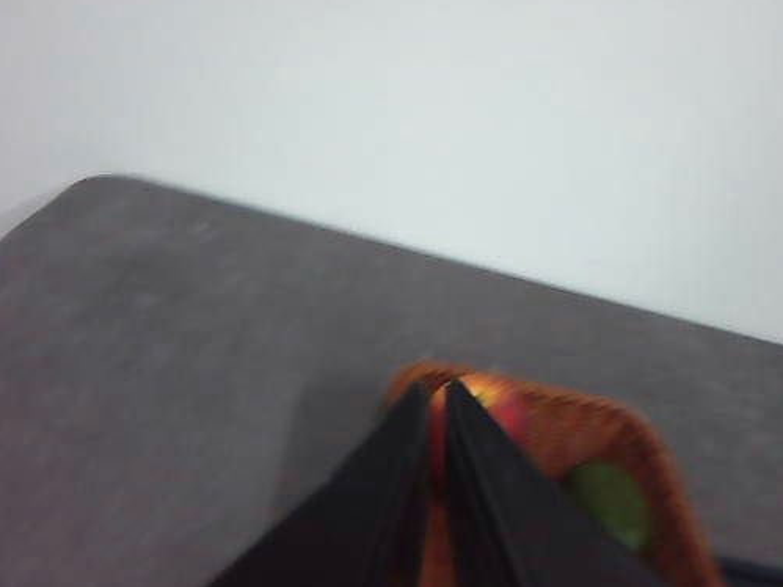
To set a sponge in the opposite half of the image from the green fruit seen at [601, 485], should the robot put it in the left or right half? left
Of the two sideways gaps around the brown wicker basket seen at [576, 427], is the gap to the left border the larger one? yes
